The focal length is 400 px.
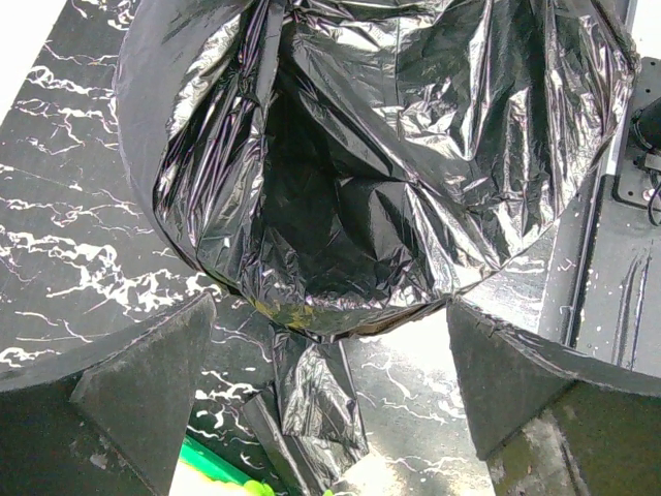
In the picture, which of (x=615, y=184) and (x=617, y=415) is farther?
(x=615, y=184)

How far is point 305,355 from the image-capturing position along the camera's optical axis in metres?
0.44

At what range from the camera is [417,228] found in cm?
18.4

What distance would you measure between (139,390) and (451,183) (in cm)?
15.9

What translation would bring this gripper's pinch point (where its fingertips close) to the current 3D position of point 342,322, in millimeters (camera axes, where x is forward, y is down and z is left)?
(39, 14, -7)

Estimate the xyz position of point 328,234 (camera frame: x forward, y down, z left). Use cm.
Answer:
(22.3, -1.0, 0.2)

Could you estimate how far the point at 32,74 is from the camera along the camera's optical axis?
0.53 metres

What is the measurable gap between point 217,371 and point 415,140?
13.75 inches

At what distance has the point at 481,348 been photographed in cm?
11.4

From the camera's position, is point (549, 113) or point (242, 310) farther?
point (242, 310)

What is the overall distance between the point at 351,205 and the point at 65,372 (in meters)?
0.15

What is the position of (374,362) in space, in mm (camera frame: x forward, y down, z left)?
(442, 121, -46)

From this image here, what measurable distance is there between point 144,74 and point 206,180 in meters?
0.06

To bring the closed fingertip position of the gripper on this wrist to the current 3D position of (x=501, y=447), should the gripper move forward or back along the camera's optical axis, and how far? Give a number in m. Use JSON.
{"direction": "back", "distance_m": 0.048}

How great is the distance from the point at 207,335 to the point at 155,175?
3.36 inches

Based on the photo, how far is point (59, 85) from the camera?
52.3cm

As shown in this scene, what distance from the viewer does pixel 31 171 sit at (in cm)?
49.8

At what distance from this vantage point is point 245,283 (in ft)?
0.60

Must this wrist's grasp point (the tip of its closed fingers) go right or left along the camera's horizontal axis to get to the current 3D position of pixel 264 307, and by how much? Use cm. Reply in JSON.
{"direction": "left", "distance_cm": 3.0}

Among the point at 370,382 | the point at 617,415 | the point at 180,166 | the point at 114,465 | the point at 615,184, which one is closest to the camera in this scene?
the point at 617,415

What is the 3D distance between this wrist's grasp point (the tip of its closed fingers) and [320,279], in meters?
0.04

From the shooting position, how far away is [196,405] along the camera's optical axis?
434mm

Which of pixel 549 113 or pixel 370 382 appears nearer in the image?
pixel 549 113

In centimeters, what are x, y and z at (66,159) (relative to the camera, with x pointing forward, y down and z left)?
(50.0, -11.6, 33.3)

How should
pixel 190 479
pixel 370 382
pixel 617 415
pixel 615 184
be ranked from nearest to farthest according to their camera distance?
1. pixel 617 415
2. pixel 190 479
3. pixel 370 382
4. pixel 615 184

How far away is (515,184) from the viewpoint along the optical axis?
0.631ft

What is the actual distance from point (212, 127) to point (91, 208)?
0.38 m
